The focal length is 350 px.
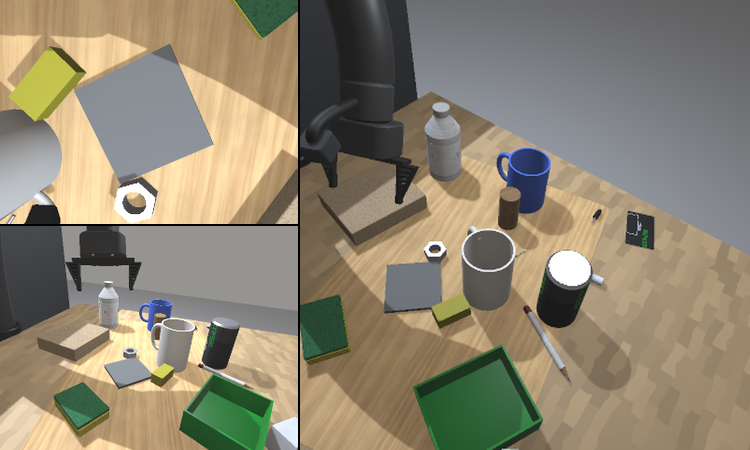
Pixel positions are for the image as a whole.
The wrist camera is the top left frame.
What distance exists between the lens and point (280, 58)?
27.1 cm

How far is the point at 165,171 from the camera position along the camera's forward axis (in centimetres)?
29.4

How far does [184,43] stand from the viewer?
0.282 metres

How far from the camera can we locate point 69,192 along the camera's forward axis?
310 millimetres

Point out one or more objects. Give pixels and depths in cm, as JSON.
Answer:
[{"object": "nut", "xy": [131, 209], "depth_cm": 29.4}, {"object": "tile", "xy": [144, 114], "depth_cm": 28.6}, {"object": "block", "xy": [48, 84], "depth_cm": 27.8}]

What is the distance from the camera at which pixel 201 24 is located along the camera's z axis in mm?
278
